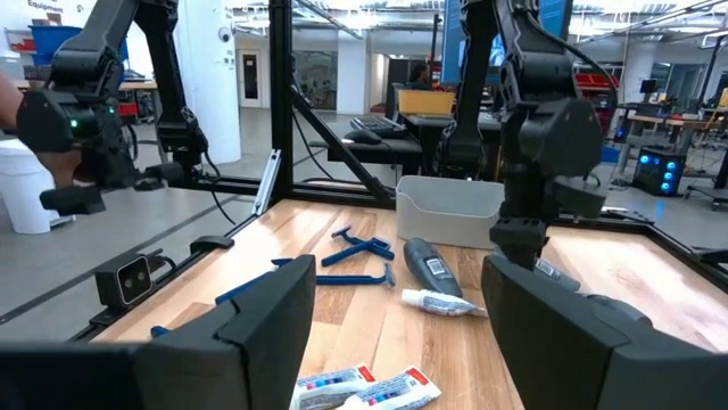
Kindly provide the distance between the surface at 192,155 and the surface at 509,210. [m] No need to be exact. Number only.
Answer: 0.70
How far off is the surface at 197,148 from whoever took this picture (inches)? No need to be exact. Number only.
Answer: 33
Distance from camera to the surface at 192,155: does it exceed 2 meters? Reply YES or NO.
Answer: NO
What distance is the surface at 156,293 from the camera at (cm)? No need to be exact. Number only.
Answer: 44
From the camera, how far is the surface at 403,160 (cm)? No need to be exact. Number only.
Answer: 116
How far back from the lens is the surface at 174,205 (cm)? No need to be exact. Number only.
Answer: 326
